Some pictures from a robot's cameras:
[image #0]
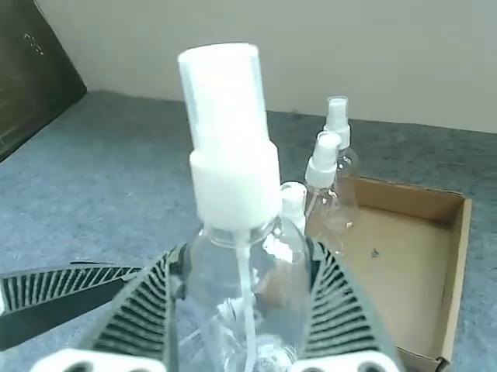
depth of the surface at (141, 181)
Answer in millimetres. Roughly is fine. around 497 millimeters
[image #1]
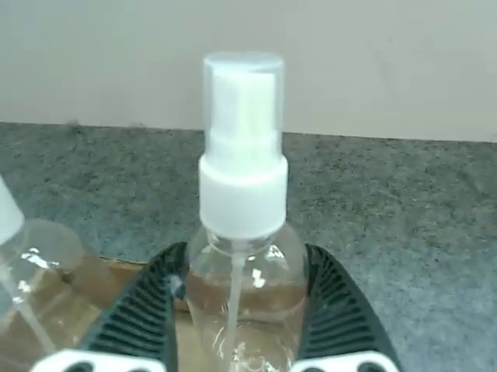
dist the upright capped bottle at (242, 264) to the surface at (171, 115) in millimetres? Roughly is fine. around 221 millimeters
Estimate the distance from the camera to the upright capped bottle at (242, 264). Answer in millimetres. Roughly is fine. around 96 millimeters
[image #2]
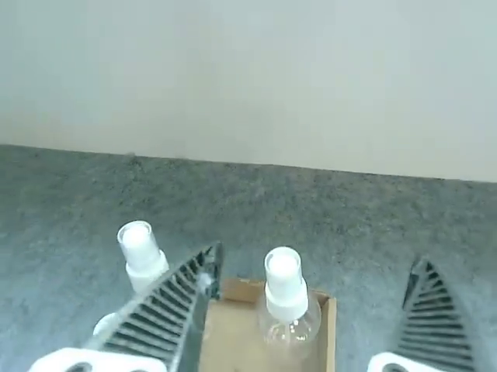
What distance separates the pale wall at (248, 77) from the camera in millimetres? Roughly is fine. around 306 millimeters
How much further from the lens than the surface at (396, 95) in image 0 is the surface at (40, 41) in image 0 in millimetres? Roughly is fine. around 176 millimeters
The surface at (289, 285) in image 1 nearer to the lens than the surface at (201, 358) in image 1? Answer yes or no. yes
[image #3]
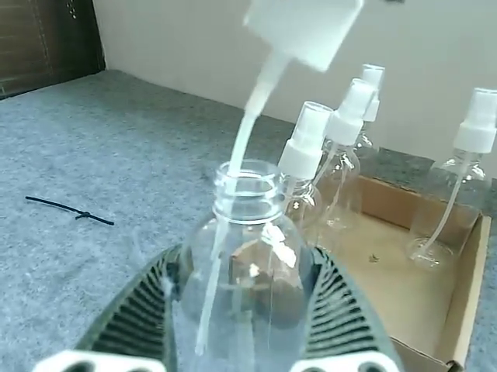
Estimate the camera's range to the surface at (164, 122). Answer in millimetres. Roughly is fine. around 516 millimeters
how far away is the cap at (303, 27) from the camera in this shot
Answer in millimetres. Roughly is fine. around 96 millimeters
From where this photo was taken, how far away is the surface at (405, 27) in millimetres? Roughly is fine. around 397 millimeters
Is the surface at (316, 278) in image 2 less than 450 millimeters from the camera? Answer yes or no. yes
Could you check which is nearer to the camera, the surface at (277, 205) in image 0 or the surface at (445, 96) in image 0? the surface at (277, 205) in image 0
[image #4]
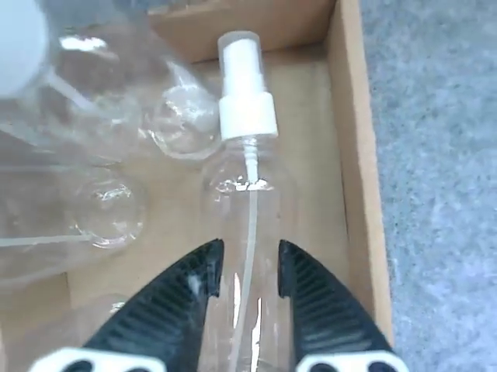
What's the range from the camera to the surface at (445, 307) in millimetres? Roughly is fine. around 150 millimeters
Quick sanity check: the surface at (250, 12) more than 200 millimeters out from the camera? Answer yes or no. no
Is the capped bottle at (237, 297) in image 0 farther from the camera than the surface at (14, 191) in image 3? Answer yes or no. no
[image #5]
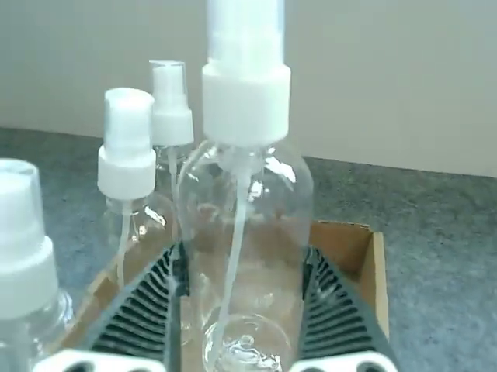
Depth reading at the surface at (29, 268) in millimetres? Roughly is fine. around 95 millimeters
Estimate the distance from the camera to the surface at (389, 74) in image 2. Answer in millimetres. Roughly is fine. around 280 millimeters
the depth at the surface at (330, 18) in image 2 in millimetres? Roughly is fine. around 252 millimeters
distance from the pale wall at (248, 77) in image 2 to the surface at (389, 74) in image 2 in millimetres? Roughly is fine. around 115 millimeters
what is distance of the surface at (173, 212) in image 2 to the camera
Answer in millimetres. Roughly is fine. around 362 millimeters
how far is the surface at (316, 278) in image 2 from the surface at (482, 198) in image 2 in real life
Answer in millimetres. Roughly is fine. around 186 millimeters
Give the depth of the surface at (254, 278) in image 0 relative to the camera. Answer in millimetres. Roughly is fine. around 103 millimeters
